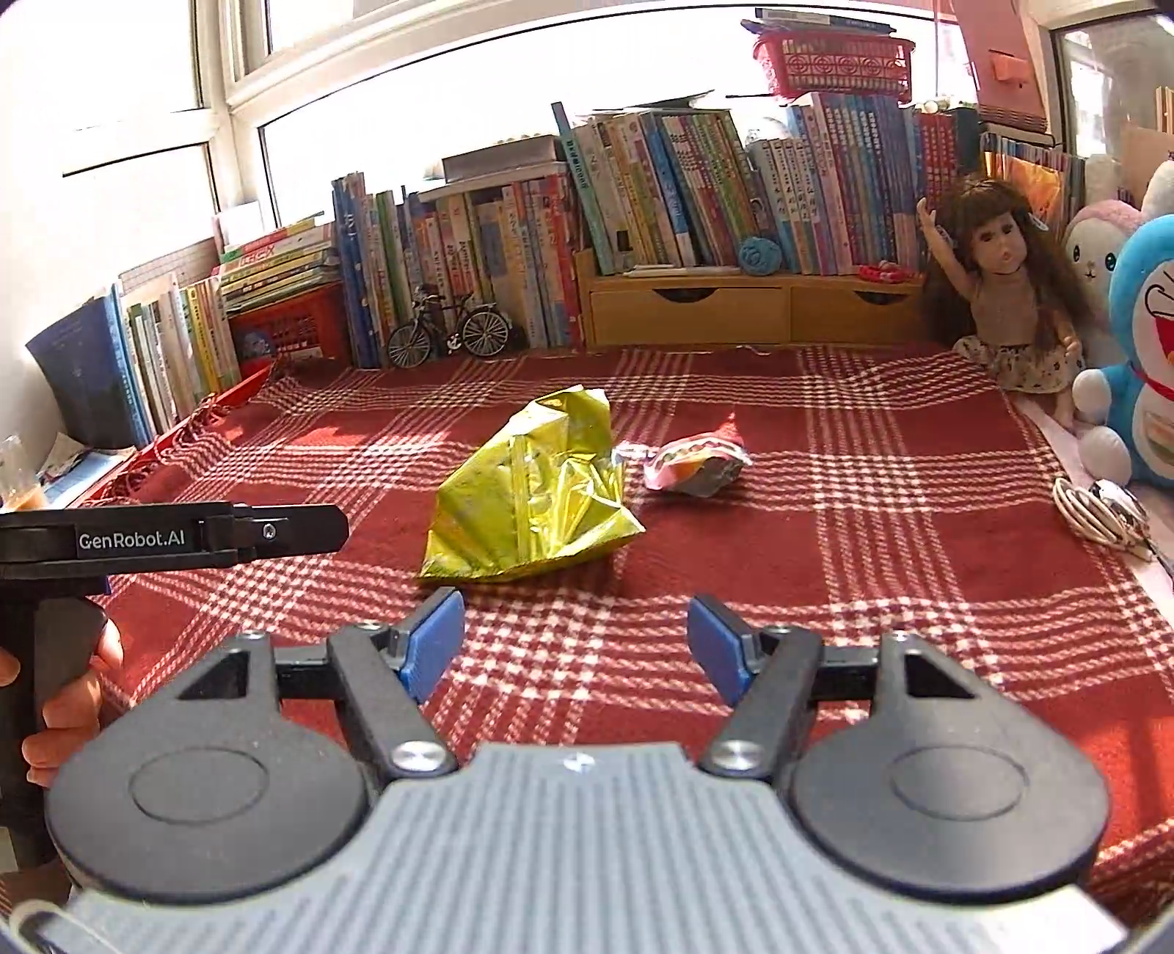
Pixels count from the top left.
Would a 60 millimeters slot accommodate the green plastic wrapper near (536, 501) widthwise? No.
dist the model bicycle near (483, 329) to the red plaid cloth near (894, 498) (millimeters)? ~585 millimeters.
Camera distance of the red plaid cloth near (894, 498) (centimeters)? ~34.2 centimeters.
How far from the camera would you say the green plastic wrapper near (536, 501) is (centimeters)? ~34.2 centimeters.
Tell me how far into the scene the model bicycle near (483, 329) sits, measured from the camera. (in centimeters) ~74.8 centimeters.
